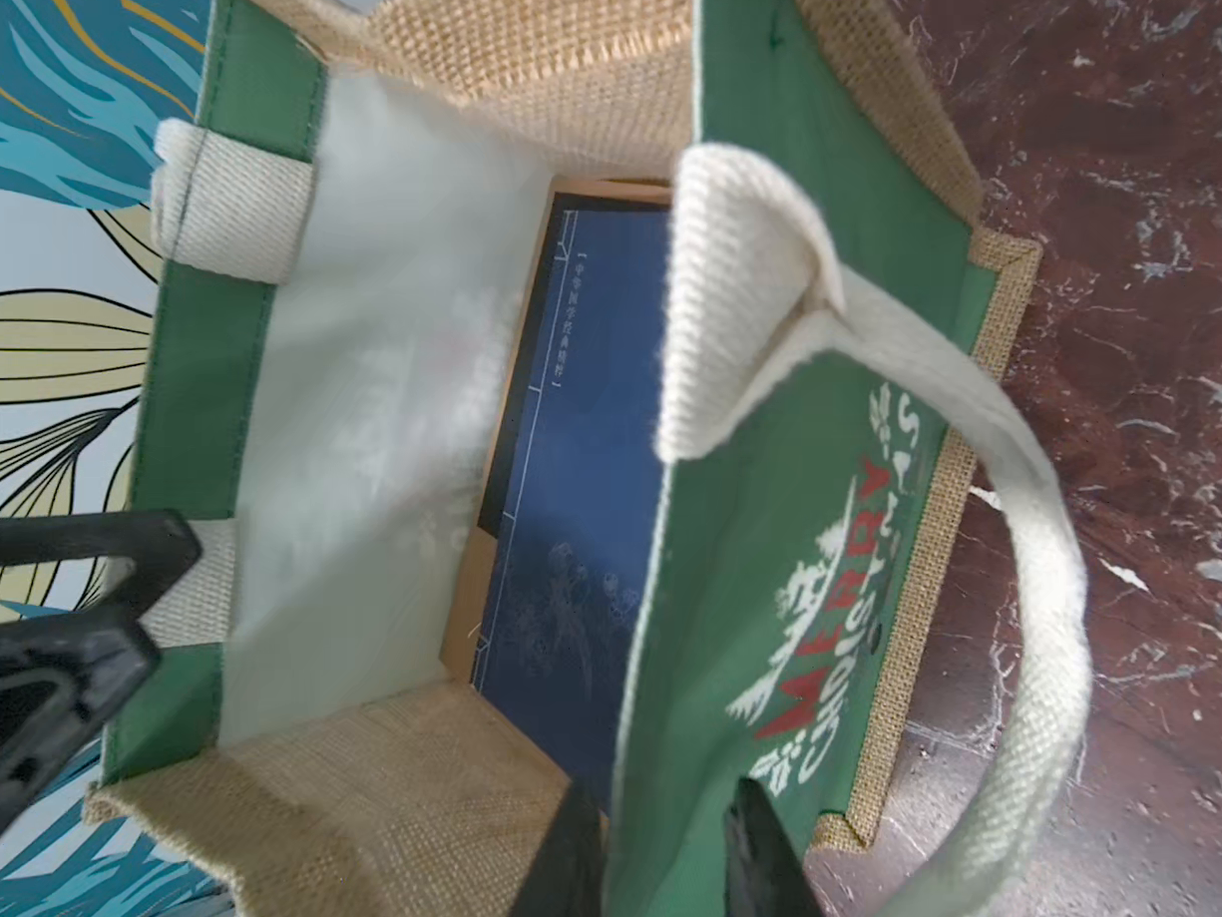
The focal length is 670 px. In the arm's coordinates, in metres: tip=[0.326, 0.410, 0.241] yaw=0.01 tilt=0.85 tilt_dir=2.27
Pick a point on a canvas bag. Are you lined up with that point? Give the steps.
Canvas bag: at (664, 32)
Spot straight below the gripper: (982, 638)
Gap right in the image: about -0.007 m
Gap up in the image: about 0.122 m
Image right, in the arm's axes = (cos(yaw), sin(yaw)) = (cos(0.01), sin(0.01)) = (1.000, 0.010)
Image up, in the arm's axes = (-sin(yaw), cos(yaw)) = (-0.010, 1.000)
Move = gap right * image right + gap up * image up = -0.007 * (1.000, 0.010) + 0.122 * (-0.010, 1.000) = (-0.008, 0.122) m
Goal = tip + move = (0.326, 0.410) + (-0.008, 0.122) = (0.318, 0.532) m
Length of the move = sqrt((-0.008)^2 + 0.122^2) = 0.122 m
Lined up (within 0.02 m)? 0.122 >= 0.02, so no
